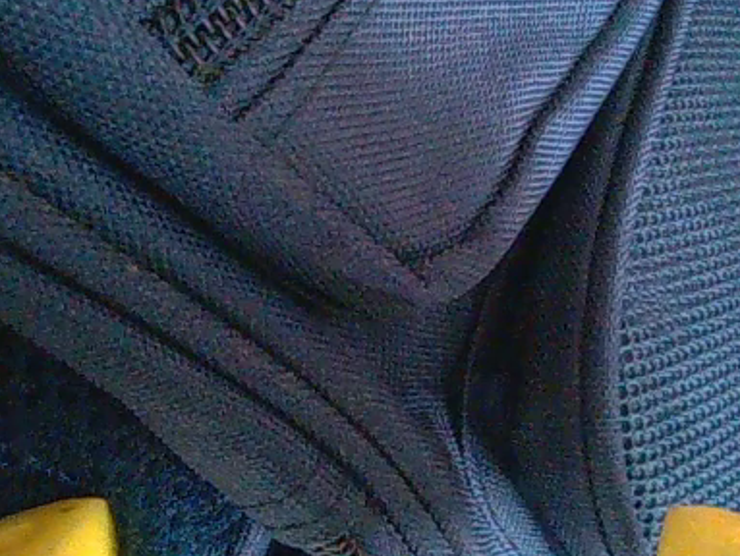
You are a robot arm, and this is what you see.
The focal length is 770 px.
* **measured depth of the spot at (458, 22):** 9.8 cm.
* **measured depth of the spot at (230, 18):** 8.0 cm.
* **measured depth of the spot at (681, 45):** 12.3 cm.
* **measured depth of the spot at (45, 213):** 7.2 cm.
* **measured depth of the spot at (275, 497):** 8.2 cm.
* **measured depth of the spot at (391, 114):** 9.1 cm.
